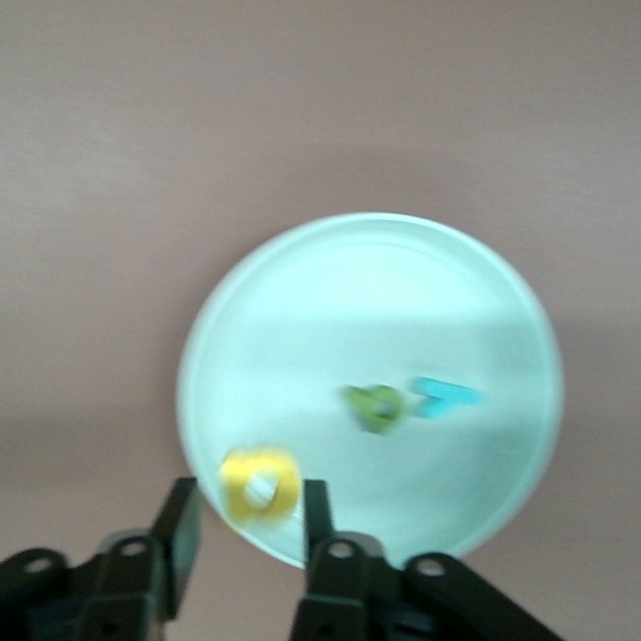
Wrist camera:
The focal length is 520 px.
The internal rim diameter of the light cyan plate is 19 cm.
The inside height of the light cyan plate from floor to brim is 2 cm.
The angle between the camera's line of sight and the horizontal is 80°.
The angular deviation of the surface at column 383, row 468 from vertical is 90°.
